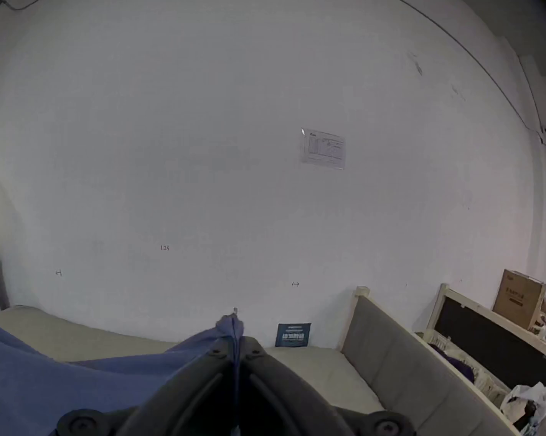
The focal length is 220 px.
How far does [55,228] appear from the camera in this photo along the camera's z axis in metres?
0.716

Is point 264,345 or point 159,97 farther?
point 264,345

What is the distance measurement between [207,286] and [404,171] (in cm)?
120.1

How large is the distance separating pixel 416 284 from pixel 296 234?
91.1 cm

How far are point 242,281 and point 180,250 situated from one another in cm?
30.9

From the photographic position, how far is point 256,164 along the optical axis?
91.9 centimetres

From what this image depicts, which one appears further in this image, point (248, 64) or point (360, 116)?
point (360, 116)

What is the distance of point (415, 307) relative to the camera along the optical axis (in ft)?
3.940

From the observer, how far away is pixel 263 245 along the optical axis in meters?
0.949

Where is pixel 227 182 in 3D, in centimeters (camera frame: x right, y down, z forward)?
(-18.7, -15.0, 89.8)

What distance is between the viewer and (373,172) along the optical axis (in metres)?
1.045

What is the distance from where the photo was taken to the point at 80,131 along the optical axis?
2.359ft

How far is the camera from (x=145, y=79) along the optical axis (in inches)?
30.44

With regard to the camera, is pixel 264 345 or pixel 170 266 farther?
pixel 264 345

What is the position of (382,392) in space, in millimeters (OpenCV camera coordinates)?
(452, 631, 584)

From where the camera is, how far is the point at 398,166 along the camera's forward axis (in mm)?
1079

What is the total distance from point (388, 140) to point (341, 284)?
806 millimetres

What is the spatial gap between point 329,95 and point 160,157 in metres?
0.841

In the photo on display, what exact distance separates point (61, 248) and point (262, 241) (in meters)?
1.031

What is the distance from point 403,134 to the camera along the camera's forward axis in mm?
1078

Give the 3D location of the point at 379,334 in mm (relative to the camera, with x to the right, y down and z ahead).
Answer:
(457, 455, 750)
